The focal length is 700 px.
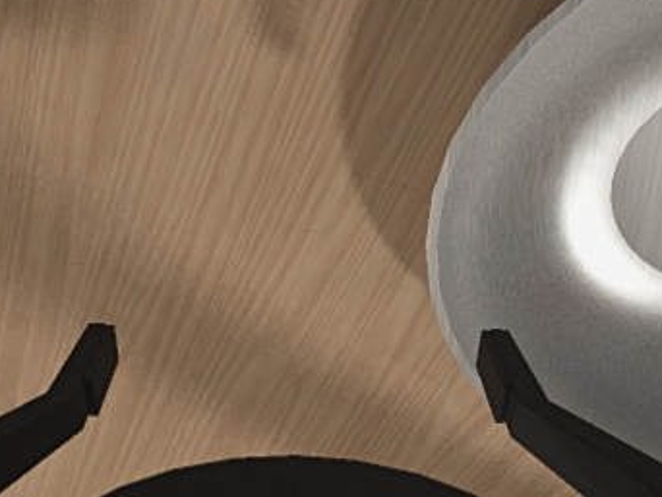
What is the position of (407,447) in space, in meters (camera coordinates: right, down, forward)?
(0.034, 0.088, 0.316)

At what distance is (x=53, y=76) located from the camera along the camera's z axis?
0.249 metres

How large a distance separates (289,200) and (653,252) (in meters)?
0.125

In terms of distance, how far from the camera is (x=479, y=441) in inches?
12.04

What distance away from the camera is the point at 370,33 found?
22.0 centimetres

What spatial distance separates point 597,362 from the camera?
24.8 centimetres

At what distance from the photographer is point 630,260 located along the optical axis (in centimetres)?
24.1

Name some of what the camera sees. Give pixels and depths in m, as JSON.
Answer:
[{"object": "bowl", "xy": [637, 204], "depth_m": 0.230}]

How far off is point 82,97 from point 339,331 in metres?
0.136

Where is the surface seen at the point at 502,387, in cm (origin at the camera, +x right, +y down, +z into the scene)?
(3.3, 2.7, 13.9)

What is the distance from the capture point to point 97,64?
0.243 meters

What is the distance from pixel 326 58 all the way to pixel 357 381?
0.141 metres

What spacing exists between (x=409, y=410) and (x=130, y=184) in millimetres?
151

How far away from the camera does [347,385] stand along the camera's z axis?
0.995ft

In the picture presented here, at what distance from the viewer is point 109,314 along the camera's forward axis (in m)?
0.308
